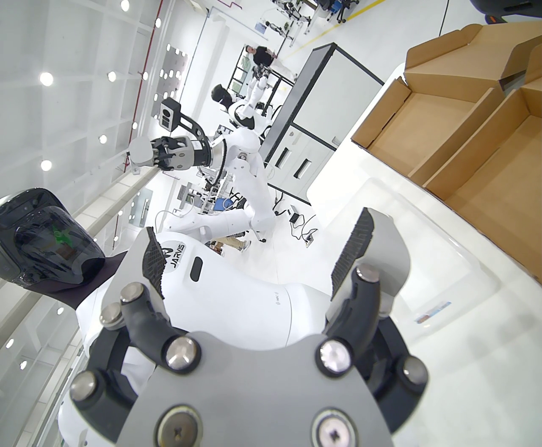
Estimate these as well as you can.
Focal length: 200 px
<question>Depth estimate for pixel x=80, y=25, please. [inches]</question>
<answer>103 inches</answer>
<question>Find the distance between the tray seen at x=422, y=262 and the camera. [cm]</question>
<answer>39 centimetres</answer>
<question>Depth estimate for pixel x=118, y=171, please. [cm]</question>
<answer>485 centimetres</answer>
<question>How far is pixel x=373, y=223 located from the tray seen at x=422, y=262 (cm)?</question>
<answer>42 centimetres</answer>
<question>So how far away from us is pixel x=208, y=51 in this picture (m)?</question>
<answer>4.35 metres</answer>
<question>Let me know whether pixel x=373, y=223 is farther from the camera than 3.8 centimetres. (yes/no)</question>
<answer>yes</answer>
